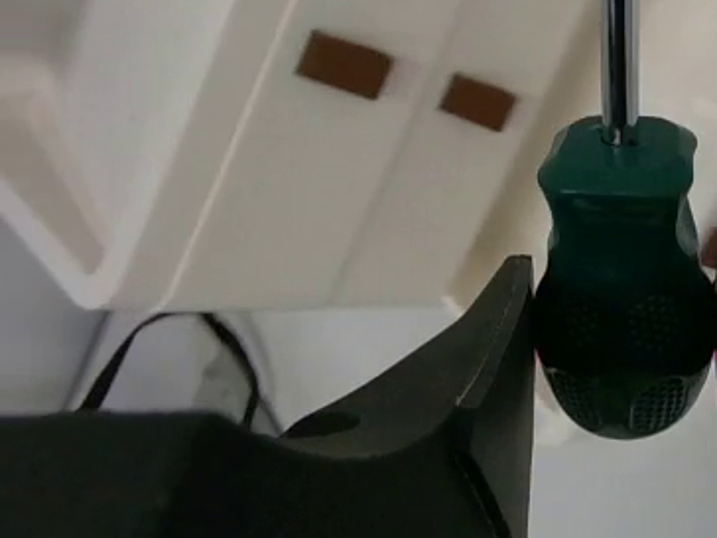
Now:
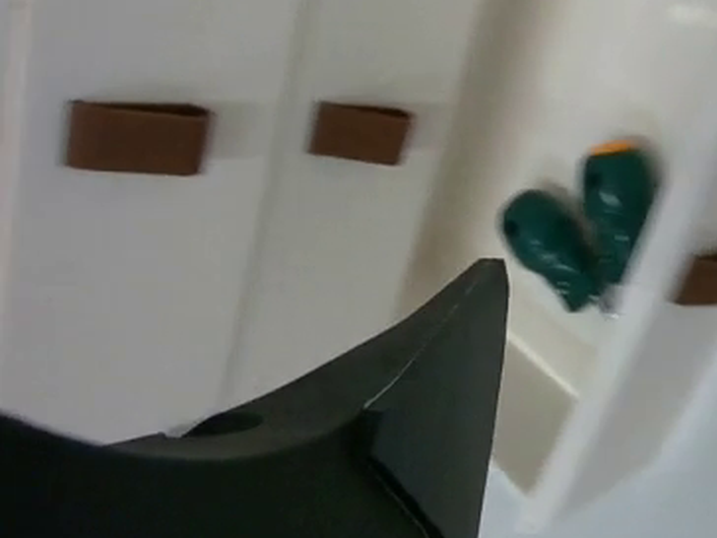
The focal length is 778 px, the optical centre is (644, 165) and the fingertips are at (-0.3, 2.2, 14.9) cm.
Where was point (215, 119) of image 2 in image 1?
[391, 66]
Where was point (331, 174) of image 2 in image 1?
[451, 129]
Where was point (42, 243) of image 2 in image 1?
[268, 125]
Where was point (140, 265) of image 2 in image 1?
[319, 159]
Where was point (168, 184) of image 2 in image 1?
[354, 102]
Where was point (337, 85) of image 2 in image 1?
[471, 64]
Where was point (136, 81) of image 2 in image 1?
[353, 27]
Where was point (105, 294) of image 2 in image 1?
[292, 175]
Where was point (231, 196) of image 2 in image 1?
[386, 125]
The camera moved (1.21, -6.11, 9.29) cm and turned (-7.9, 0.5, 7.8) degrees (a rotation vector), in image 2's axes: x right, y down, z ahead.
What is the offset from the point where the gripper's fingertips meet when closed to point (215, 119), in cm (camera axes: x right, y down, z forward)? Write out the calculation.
Match in image 1: (391, 66)
Lens distortion: small
Without the rotation = (391, 66) rotated by (7.9, -0.5, -7.8) degrees = (358, -9)
Shift in x = 358 - 215 = 143 px
Pixels from centre = 358 - 644 = -286 px
Depth = (focal length × move right - pixels from centre × move ahead) / shift = (778 × 1.21 - (-286) × 9.29) / 143 = (941.38 - (-2656.94)) / 143 = 3598.32 / 143 = 25.2 cm
Right of the camera ≈ -14.1 cm
Down from the camera ≈ -1.5 cm
From the fingertips = (right, down, depth) - fingertips = (-14.1, -1.5, 25.2) - (-0.3, 2.2, 14.9) = (-13.8, -3.7, 10.3) cm
Would closing now pinch that exact spot? no
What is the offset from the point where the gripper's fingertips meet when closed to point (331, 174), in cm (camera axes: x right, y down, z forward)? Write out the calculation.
Match in image 1: (451, 129)
Lens distortion: small
Without the rotation = (451, 129) rotated by (7.9, -0.5, -7.8) degrees = (431, 48)
Shift in y = 48 - 174 = -126 px
Pixels from centre = 48 - 165 = -117 px
Depth = (focal length × move down - pixels from centre × move ahead) / shift = (778 × (-6.11) - (-117) × 9.29) / (-126) = (-4753.58 - (-1086.93)) / (-126) = -3666.65 / (-126) = 29.1 cm
Right of the camera = (x - centre x) × depth / focal length = (331 - 644) × 29.1 / 778 = -11.7 cm
Down from the camera = (y - centre y) × depth / focal length = (174 - 165) × 29.1 / 778 = 0.3 cm
From the fingertips = (right, down, depth) - fingertips = (-11.7, 0.3, 29.1) - (-0.3, 2.2, 14.9) = (-11.4, -1.9, 14.2) cm
Would closing now pinch that exact spot? no
